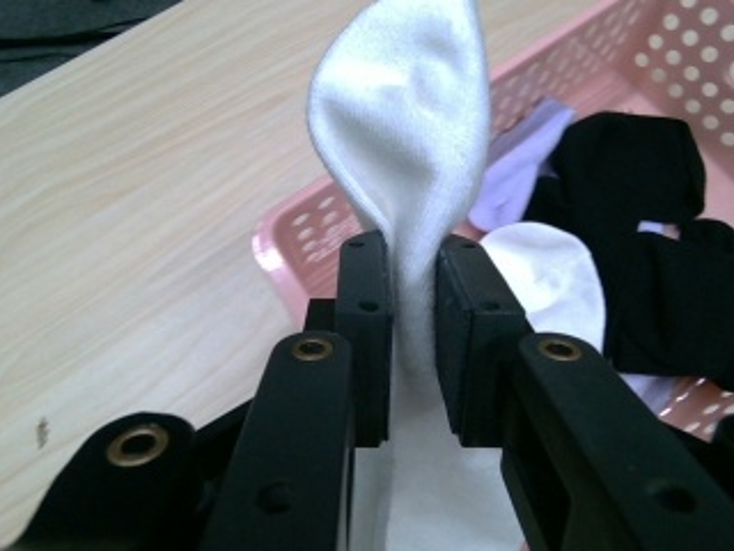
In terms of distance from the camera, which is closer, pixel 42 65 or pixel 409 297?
pixel 409 297

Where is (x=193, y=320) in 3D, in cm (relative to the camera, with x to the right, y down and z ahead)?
(-10.3, 2.7, 29.6)

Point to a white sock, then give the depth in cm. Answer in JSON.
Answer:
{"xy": [409, 127], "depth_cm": 10.6}

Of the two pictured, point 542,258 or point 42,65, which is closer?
point 542,258

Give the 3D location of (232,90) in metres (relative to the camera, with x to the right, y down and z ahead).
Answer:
(-0.093, -0.128, 0.345)

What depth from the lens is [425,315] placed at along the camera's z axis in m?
0.110

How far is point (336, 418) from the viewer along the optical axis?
61mm

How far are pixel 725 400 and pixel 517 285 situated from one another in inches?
4.73

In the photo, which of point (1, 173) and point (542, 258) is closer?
point (542, 258)

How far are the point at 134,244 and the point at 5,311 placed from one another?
0.272ft

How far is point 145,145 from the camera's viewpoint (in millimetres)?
332

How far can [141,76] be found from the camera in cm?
34.9

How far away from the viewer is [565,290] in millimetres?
280

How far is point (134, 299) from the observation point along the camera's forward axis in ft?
0.985

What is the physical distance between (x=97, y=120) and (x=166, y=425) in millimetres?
340

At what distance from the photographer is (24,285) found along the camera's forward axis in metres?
0.303

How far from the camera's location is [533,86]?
0.939 ft

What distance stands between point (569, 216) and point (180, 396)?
244 millimetres
